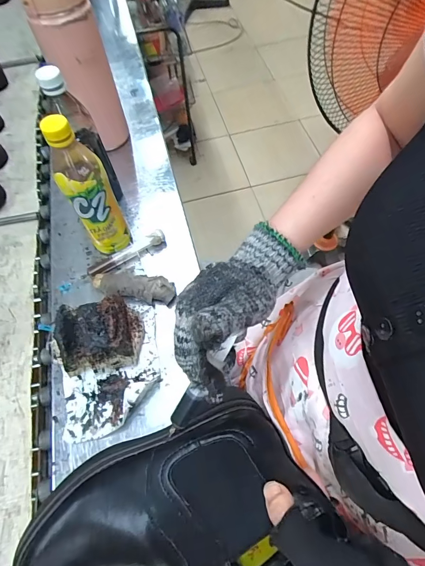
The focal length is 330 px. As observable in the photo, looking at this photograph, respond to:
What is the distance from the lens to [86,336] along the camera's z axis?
1.275 feet

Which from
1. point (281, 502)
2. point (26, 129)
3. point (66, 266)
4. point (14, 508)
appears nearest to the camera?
point (281, 502)

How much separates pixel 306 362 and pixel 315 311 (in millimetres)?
55

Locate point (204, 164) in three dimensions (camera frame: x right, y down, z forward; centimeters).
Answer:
(-3.9, -59.5, 165.6)

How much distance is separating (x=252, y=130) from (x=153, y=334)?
5.169 ft

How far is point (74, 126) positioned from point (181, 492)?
504mm

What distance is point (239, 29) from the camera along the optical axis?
7.103 ft

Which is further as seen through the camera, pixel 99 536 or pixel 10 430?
pixel 10 430

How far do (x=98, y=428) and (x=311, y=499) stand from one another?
262 millimetres

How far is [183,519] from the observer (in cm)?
26.4

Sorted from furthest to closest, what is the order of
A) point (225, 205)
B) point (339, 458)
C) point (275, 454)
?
point (225, 205)
point (275, 454)
point (339, 458)

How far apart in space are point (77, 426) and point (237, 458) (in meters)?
0.219

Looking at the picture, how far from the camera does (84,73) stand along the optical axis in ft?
1.757

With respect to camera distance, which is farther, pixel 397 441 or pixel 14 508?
pixel 14 508

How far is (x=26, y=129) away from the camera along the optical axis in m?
0.737

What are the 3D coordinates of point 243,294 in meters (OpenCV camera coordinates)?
(0.024, 0.009, 0.262)

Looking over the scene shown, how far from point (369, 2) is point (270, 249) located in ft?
2.066

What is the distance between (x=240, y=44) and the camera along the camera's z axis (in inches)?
81.84

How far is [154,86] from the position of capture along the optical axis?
1400 millimetres

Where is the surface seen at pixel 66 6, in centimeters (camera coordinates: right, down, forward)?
(-19.9, -37.6, 44.7)

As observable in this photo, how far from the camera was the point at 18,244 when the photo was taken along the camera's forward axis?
0.590 meters

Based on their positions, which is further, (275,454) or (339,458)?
(275,454)

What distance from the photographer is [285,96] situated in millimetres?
1770
